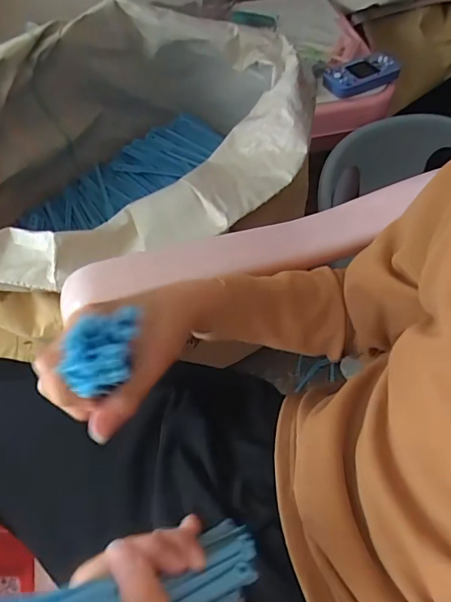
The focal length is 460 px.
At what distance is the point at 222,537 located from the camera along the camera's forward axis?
287mm

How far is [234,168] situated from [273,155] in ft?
0.14

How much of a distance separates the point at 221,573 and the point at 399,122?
79.6 cm

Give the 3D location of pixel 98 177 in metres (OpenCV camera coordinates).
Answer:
(-0.194, -0.189, 0.697)

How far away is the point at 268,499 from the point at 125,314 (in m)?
0.20

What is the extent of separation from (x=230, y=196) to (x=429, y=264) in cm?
23.3

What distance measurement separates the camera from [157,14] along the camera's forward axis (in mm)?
504

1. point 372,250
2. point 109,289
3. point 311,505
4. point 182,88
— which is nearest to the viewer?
point 311,505

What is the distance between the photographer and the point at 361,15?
39.51 inches

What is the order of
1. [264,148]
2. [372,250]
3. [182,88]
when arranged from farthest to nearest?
[182,88]
[264,148]
[372,250]

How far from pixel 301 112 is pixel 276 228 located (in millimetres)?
143

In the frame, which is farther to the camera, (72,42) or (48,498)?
(72,42)

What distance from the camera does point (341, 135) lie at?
83.3 cm

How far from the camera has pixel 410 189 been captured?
1.272 ft

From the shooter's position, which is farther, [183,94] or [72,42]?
[183,94]

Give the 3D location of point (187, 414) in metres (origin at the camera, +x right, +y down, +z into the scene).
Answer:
(-0.033, 0.100, 0.398)

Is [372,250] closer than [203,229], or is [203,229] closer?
[372,250]

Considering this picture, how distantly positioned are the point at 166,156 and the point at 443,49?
0.75 m

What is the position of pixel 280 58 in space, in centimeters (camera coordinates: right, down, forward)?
(6.1, -27.1, 51.0)

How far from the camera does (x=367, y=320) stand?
14.17 inches

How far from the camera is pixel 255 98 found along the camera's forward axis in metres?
0.62

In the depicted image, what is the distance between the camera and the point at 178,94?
64.5cm

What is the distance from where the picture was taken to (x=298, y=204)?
2.016 ft
